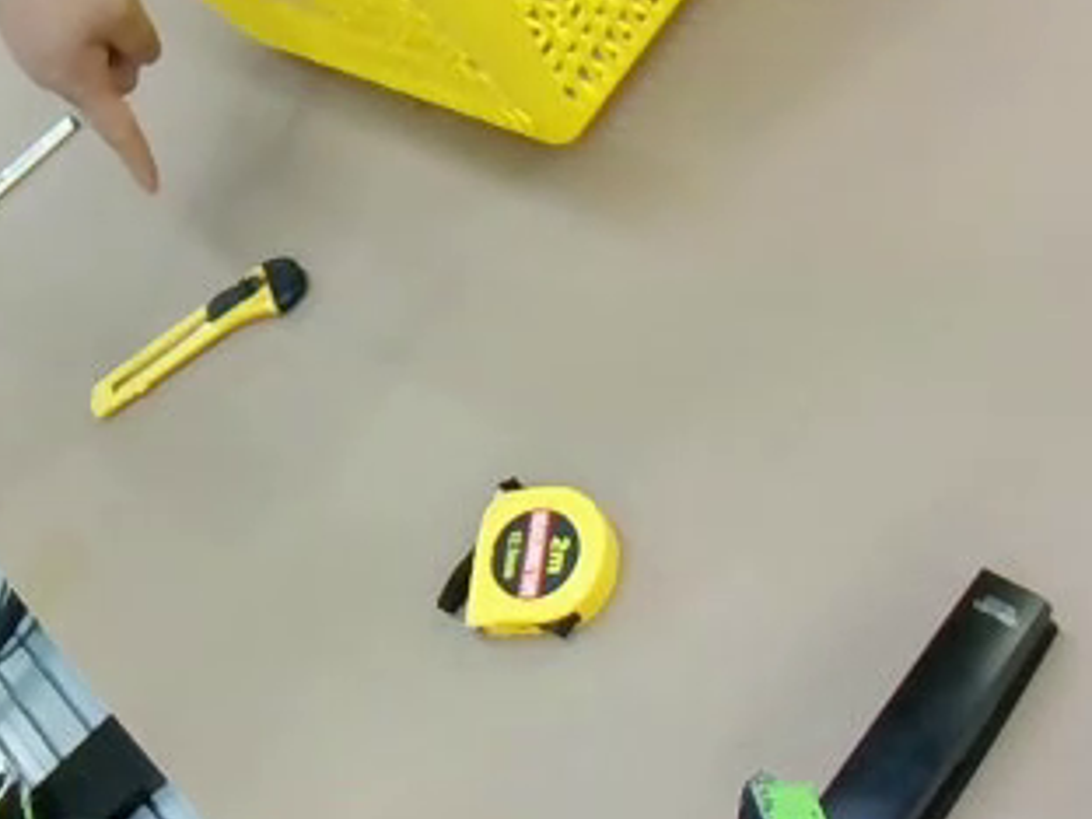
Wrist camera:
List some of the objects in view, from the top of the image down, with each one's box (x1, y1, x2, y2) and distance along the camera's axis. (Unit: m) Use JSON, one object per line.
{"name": "yellow utility knife", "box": [91, 256, 308, 420], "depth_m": 0.670}
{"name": "yellow tape measure", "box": [441, 480, 620, 637], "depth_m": 0.498}

